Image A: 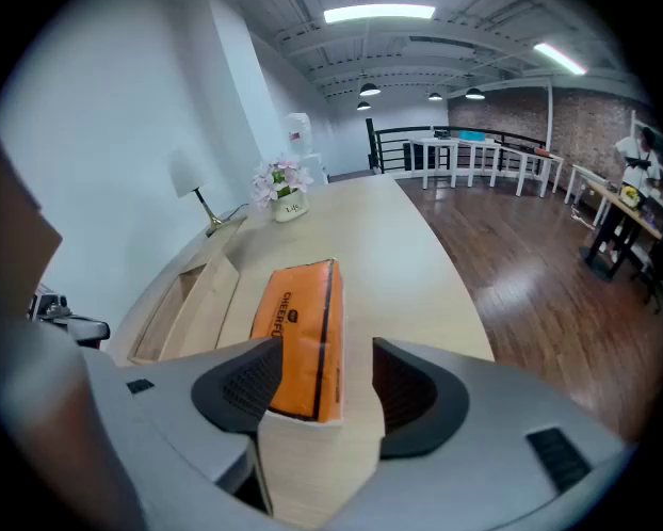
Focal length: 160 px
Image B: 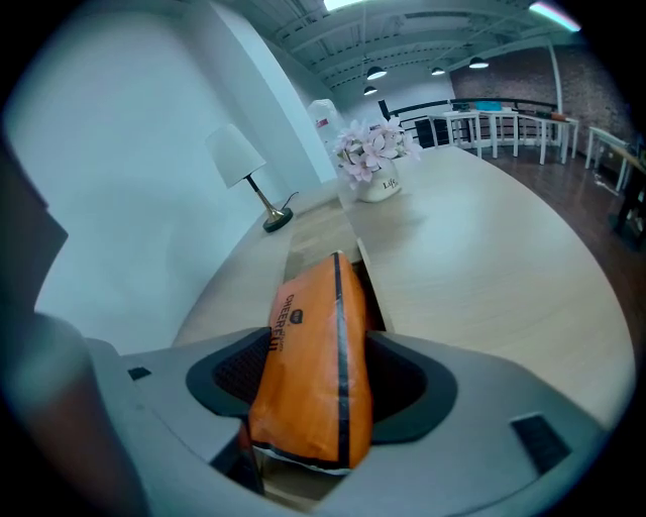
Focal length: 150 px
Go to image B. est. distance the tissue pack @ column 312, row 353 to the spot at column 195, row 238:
65.5 cm
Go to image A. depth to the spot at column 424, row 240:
27.8 cm
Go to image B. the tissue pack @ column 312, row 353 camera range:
7.2 cm
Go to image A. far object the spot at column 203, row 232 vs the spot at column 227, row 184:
the spot at column 227, row 184
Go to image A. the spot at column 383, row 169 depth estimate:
282.0 cm
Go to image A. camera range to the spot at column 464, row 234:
128.9 cm
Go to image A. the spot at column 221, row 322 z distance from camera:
23.6 cm
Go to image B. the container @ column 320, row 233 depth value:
23.8 cm
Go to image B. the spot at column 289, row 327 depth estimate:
8.8 cm
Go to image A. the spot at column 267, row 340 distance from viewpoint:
8.5 cm
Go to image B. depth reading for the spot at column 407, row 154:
25.8 cm
